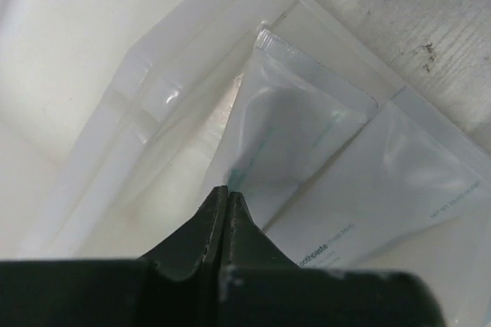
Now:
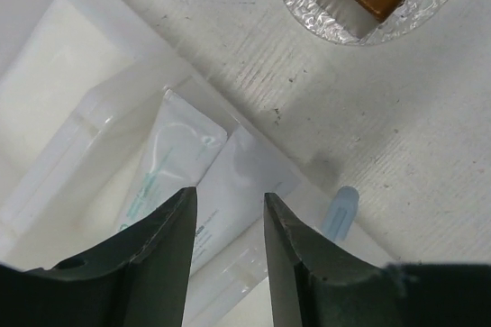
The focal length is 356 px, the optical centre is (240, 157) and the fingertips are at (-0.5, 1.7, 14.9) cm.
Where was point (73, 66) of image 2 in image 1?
[96, 1]
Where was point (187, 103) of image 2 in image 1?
[299, 51]
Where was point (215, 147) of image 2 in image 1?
[352, 126]
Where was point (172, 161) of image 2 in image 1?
[271, 149]
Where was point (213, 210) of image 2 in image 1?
[346, 224]
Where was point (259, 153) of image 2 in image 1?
[435, 135]
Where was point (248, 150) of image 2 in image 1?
[416, 132]
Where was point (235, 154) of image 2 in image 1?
[391, 138]
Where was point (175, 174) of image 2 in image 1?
[275, 169]
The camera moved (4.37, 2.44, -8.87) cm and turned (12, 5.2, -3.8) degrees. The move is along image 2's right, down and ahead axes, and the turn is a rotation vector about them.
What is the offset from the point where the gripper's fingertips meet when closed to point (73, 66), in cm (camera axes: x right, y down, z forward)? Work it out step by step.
In image 1: (96, 1)
Lens distortion: small
Without the rotation = (96, 1) rotated by (-12, -5.2, 3.8) degrees = (77, 70)
Parallax in x = 77 − 73 = 4 px, too small to triangulate
Depth by eye ≈ 27.4 cm
Right of the camera ≈ -13.0 cm
Down from the camera ≈ -7.1 cm
From the fingertips = (right, down, depth) − fingertips = (-13.0, -7.1, 27.4) − (-0.5, 1.7, 14.9) = (-12.5, -8.8, 12.5) cm
If I closed now, would that point be between the fingertips? no
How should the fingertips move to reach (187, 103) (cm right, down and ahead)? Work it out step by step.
In image 1: (299, 51)
Lens distortion: small
Without the rotation = (299, 51) rotated by (-12, -5.2, 3.8) degrees = (269, 132)
Parallax in x = 269 − 187 = 82 px
Pixels from centre = 269 − 240 = 29 px
Depth = (focal length × move right − pixels from centre × move ahead) / parallax = (356 × 4.37 − 29 × (-8.87)) / 82 = (1555.72 − (-257.23)) / 82 = 1812.95 / 82 = 22.1 cm
Right of the camera = (x − centre x) × depth / focal length = (187 − 240) × 22.1 / 356 = -3.3 cm
Down from the camera = (y − centre y) × depth / focal length = (103 − 157) × 22.1 / 356 = -3.4 cm
From the fingertips = (right, down, depth) − fingertips = (-3.3, -3.4, 22.1) − (-0.5, 1.7, 14.9) = (-2.8, -5.1, 7.2) cm
If I closed now, would that point be between the fingertips? no
